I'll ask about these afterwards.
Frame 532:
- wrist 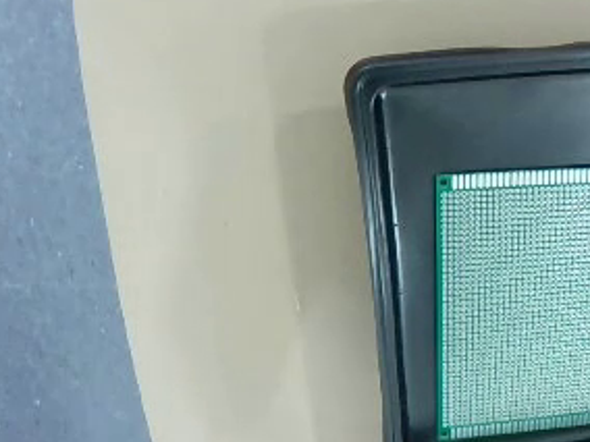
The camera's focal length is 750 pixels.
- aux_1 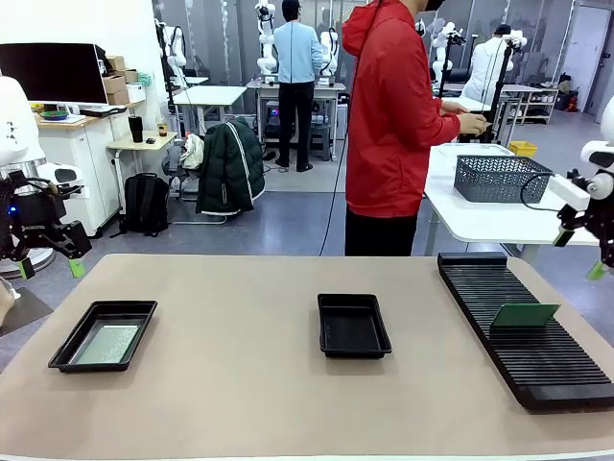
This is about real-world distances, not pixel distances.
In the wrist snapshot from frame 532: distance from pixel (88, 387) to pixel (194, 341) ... 1.086 m
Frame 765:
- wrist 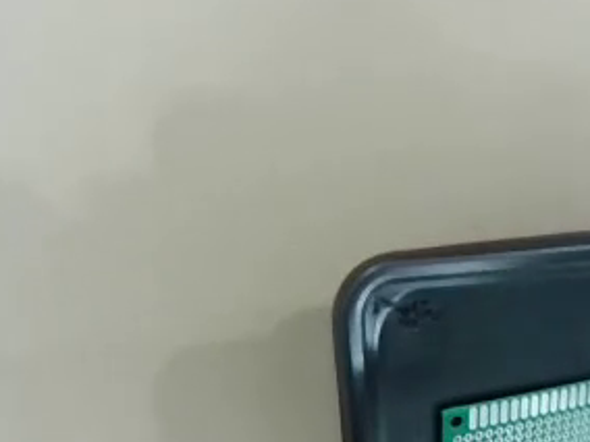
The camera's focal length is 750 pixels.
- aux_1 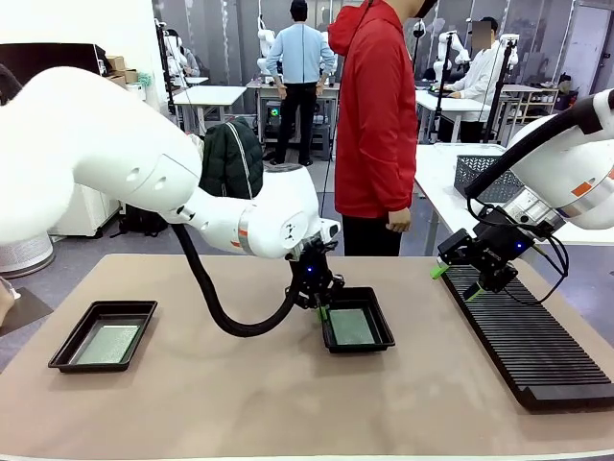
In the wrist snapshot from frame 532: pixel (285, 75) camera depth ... 0.262 m
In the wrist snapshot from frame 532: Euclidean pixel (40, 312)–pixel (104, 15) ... 1.086 m
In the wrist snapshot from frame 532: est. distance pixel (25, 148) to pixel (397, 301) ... 0.999 m
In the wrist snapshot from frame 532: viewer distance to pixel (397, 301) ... 0.275 m
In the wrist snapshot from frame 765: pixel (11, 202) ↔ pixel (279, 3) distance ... 0.068 m
